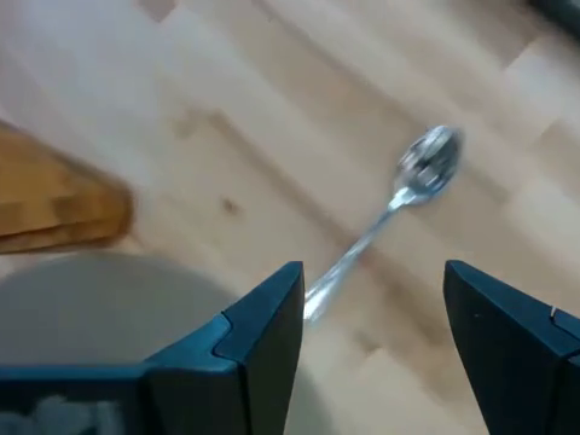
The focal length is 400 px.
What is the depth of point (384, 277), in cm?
29.3
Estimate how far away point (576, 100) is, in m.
0.301
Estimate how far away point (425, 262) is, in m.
0.292
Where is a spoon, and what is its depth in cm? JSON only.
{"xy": [427, 164], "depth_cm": 28.5}
